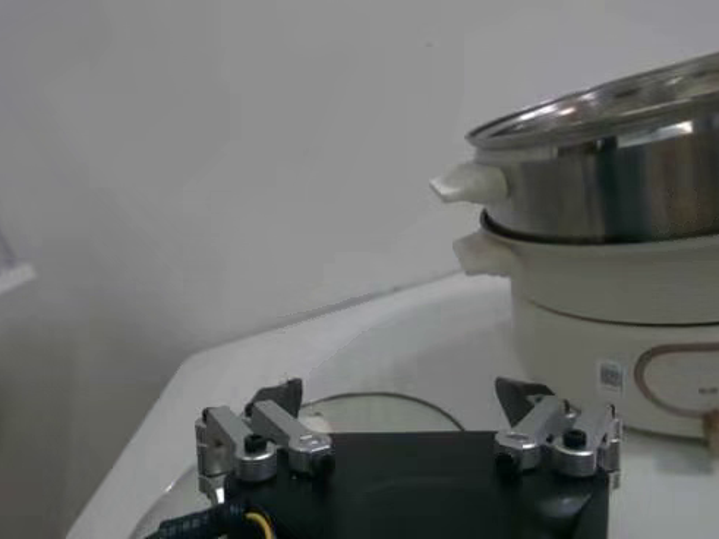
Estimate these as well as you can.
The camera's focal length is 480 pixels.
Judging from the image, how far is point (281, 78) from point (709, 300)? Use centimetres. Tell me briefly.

Best guess: 55.9 centimeters.

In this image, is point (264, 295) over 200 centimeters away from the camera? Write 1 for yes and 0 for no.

0

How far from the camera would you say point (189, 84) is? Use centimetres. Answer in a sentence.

It's roughly 64.3 centimeters from the lens.

